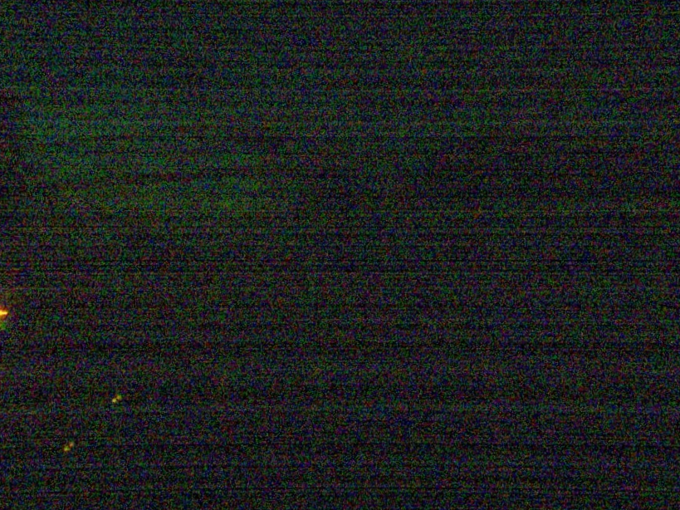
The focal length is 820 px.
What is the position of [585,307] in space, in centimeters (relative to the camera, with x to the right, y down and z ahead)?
(358, 73, 1176)

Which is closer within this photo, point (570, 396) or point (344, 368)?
point (570, 396)

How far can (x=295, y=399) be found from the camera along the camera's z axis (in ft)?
27.6

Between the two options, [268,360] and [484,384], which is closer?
[484,384]

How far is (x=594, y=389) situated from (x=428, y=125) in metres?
6.61

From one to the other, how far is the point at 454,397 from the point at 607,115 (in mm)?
6187

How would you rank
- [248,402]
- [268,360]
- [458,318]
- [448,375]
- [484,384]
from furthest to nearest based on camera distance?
[458,318], [268,360], [448,375], [484,384], [248,402]

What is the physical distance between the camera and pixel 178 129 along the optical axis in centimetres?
1756

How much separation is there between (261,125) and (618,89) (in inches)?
277

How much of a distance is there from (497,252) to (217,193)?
22.3m

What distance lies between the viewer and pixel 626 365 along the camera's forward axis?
10.8m

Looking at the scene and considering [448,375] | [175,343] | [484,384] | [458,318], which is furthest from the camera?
[175,343]

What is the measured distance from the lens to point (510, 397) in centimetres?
849

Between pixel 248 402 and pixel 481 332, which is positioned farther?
pixel 481 332

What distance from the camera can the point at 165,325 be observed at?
54.3 ft

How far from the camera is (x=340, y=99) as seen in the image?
1548 centimetres

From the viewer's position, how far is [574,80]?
41.9 feet

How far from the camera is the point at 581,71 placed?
12.7 metres

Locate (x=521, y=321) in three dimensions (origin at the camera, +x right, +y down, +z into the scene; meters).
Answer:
(2.76, 0.96, 12.30)

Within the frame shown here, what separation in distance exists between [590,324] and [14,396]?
7684 millimetres

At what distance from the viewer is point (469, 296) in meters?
12.7

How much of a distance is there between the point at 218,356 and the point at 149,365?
1.19 m

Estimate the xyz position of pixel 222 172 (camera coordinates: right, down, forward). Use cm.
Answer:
(-239, -163, 1686)
